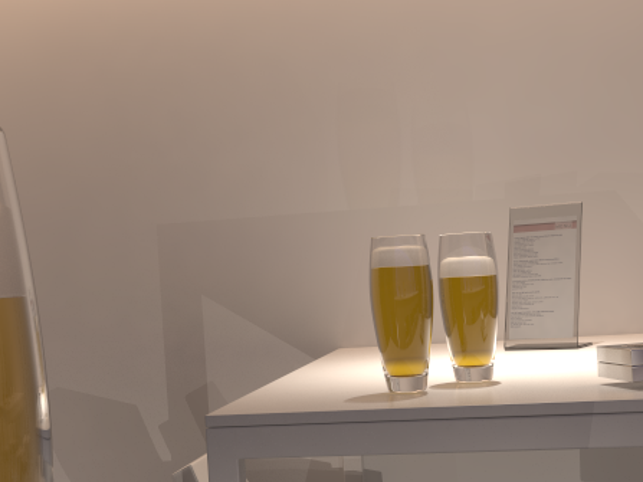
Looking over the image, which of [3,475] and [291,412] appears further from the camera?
[291,412]

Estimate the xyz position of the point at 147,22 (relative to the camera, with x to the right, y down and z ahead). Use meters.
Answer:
(-0.48, -0.60, 3.53)

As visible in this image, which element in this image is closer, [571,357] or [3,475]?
[3,475]

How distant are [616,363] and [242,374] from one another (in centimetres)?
160

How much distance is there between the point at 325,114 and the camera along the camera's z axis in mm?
3449

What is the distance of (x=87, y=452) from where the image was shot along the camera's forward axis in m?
3.54

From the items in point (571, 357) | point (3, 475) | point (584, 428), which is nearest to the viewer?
point (3, 475)

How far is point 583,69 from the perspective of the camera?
3.35 m

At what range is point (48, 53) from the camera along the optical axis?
357 centimetres

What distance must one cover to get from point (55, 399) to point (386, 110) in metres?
1.22

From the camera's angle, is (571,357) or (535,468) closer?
(571,357)

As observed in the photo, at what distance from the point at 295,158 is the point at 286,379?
1.04 meters

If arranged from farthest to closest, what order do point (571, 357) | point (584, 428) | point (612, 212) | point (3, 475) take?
1. point (612, 212)
2. point (571, 357)
3. point (584, 428)
4. point (3, 475)

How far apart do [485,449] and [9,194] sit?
1588 mm

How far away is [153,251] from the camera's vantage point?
11.5 feet

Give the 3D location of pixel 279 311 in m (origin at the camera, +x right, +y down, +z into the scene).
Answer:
(-0.11, 0.19, 3.46)

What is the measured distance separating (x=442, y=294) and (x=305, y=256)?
1235 mm

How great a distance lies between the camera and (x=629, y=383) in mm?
2084

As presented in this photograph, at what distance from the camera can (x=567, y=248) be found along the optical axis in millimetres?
2981

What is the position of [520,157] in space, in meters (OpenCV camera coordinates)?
(0.51, -0.21, 3.37)

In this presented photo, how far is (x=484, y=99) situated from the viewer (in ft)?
11.1

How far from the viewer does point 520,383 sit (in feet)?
7.17

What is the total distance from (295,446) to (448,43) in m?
1.73
